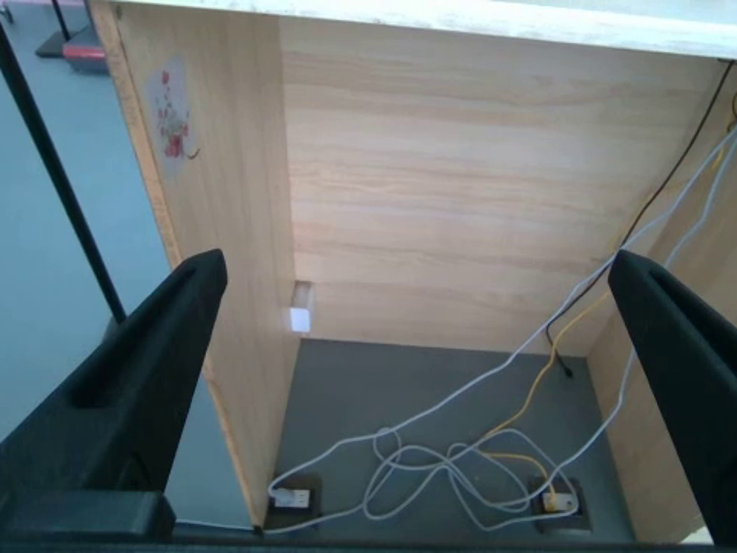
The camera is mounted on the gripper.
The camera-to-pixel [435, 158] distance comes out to 91 cm.
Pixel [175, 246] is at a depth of 43 cm.
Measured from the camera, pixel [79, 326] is 135 cm away.
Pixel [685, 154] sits 87 cm from the camera.
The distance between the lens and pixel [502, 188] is 95 cm.
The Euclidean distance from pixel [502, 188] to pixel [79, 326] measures 110 cm.
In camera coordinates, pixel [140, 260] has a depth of 164 cm.
